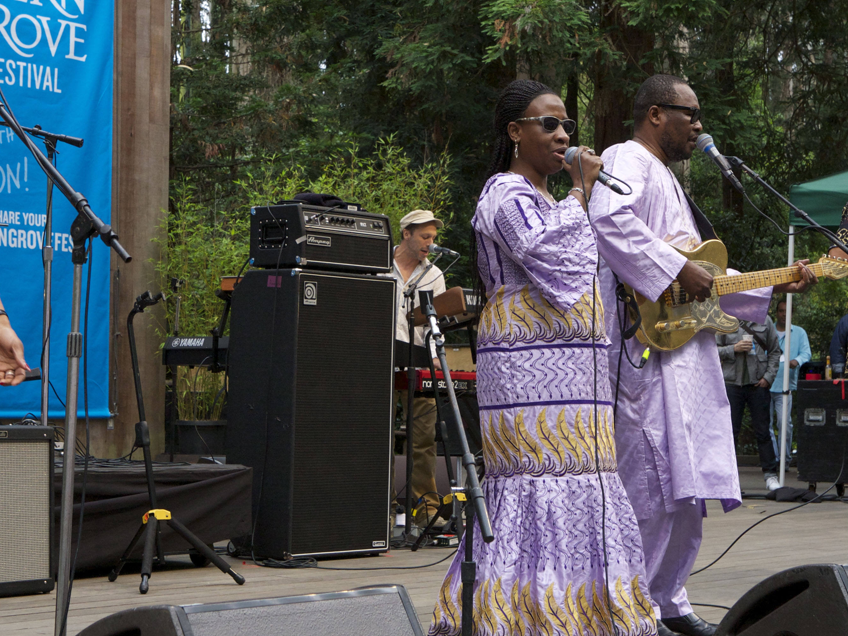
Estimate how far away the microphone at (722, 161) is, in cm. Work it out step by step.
Opposite edges: (696, 139), (744, 191)
True span parallel to the image plane ≈ 22.4 cm
Span in pixels = √((744 - 696)² + (191 - 139)²) = 71 px
Focal length ≈ 1290 px
Distance = focal length · true span / span in pixels = 1290 · 22.4 / 71 = 407.0 cm
